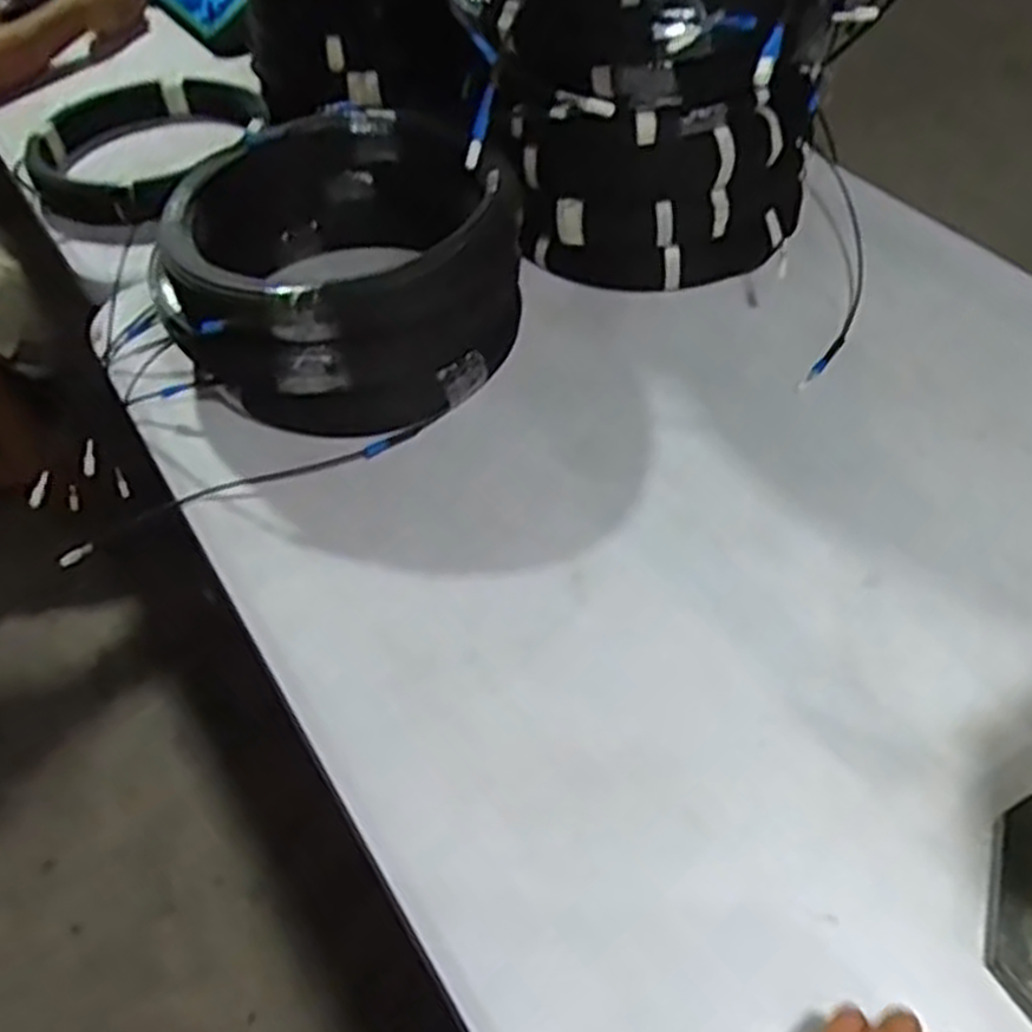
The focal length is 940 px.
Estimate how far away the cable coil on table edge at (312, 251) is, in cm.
80.8
